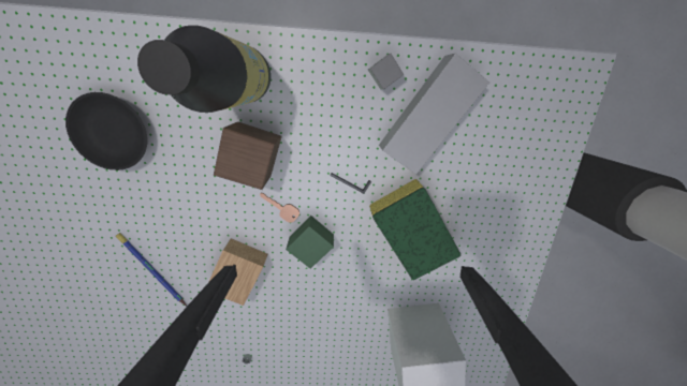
The distance between the lens and the sponge seen at 414,229 is 36.4 centimetres.
Of the bottle seen at 205,71 and the hex key seen at 351,184, the one farther from the camera is the hex key.
The distance between the camera and the point at 208,340 comes out to 46.0 centimetres.
Depth comparison of the point at 484,255 and the point at 259,133: the farther is the point at 484,255.
